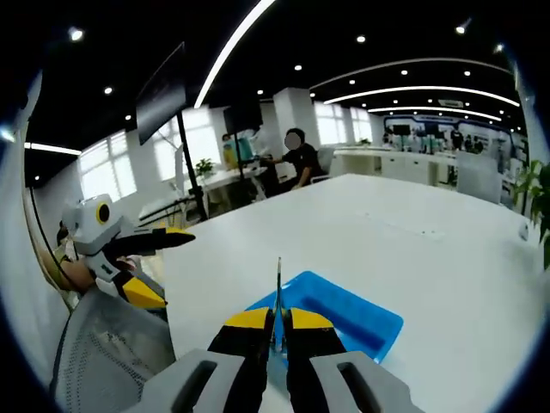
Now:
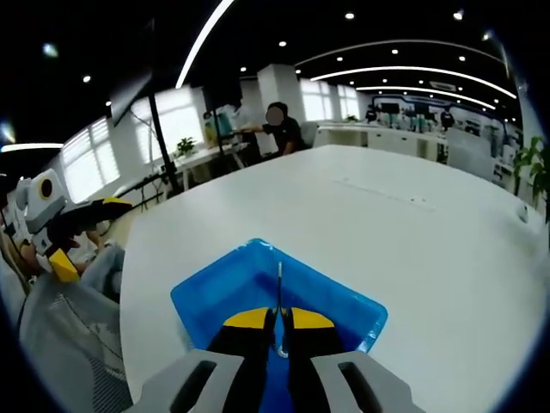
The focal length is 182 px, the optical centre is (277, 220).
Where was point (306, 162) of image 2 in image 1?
[324, 192]
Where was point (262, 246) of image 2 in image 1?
[313, 277]
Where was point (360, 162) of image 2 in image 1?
[377, 194]
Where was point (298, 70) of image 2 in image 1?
[313, 94]
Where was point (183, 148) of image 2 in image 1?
[202, 169]
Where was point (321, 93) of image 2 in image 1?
[335, 116]
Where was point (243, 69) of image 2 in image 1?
[260, 92]
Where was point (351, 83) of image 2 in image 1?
[364, 106]
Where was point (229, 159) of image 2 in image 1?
[247, 183]
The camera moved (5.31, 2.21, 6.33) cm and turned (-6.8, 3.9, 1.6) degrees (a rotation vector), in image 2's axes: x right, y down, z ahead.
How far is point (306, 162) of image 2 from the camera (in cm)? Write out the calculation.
Same point in image 1: (324, 192)
Lens distortion: small
Corrected for the turn = (324, 192) rotated by (6.8, -3.9, -1.6) degrees = (311, 169)
Shift in y = 169 - 162 = 7 px, too small to triangulate
Depth: about 72.8 cm
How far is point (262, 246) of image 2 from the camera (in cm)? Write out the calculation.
Same point in image 1: (313, 277)
Lens distortion: small
Corrected for the turn = (313, 277) rotated by (6.8, -3.9, -1.6) degrees = (301, 253)
Shift in x = 301 - 262 = 39 px
Pixels from centre = 301 - 277 = 24 px
Depth = (focal length * move right - pixels from centre * move ahead) / shift = (182 * 5.31 - 24 * 6.33) / 39 = (966.42 - 151.92) / 39 = 814.5 / 39 = 20.9 cm
